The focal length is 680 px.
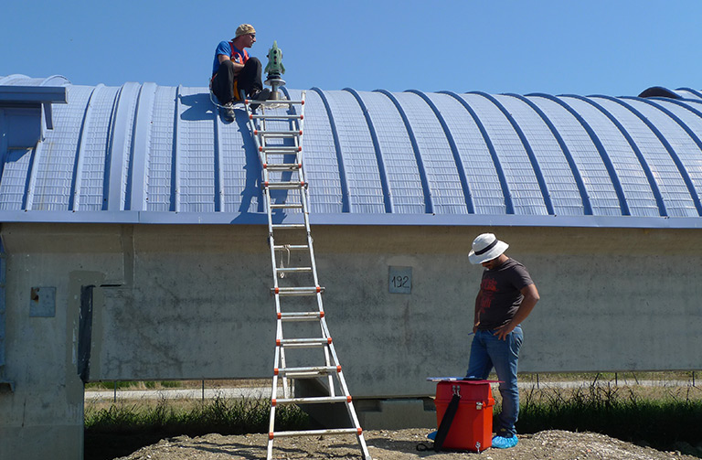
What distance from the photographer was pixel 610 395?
12.3 metres

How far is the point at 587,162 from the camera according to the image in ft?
32.8

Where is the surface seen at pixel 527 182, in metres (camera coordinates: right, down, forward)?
(2.47, -0.66, 9.54)

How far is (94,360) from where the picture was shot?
27.5 feet

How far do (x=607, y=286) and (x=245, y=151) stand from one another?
17.6ft

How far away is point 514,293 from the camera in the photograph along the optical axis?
662 cm

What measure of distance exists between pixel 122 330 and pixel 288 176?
2863mm

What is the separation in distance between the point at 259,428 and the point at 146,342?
3.67 m

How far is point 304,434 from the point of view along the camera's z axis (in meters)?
5.97

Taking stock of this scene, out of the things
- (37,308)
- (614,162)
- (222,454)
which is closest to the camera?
(222,454)

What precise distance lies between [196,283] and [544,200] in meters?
4.77

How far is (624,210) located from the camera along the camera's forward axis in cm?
939

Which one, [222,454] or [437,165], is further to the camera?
[437,165]

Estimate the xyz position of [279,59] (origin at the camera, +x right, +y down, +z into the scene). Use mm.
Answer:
(-1079, -2557, 10273)

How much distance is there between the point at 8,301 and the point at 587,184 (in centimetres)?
776

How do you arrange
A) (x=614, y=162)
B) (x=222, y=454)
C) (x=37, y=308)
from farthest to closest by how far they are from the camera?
1. (x=614, y=162)
2. (x=37, y=308)
3. (x=222, y=454)

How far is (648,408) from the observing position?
12438 millimetres

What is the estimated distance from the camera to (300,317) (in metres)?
7.54

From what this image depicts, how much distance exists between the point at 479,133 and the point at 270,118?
10.4ft

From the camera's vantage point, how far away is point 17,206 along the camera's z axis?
8188 mm

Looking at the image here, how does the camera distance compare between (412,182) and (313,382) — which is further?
(313,382)

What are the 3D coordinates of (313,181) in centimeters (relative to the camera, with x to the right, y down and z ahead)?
(-49, -64, 903)

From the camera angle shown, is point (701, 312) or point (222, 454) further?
point (701, 312)
